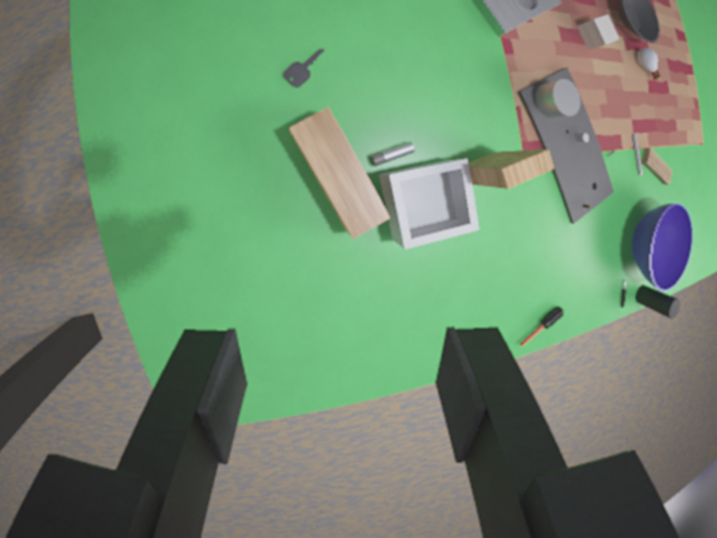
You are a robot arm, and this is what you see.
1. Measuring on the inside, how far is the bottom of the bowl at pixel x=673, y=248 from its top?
0.065 m
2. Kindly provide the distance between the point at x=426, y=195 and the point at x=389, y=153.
0.067 m
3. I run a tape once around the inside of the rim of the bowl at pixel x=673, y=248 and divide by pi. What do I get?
0.142 m
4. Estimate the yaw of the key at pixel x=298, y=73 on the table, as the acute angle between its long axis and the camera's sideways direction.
45°
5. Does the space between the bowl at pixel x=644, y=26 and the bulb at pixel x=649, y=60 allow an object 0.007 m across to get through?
yes
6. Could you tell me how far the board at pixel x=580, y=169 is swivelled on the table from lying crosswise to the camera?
60°
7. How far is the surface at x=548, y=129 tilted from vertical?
89°
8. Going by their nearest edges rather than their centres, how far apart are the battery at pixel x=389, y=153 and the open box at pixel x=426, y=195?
0.010 m
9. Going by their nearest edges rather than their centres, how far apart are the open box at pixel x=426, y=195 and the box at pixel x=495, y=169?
0.007 m
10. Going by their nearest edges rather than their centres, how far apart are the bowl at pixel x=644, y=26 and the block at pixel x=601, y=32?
0.058 m
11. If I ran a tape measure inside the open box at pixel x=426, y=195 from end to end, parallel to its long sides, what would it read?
0.073 m
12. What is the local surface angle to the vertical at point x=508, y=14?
90°
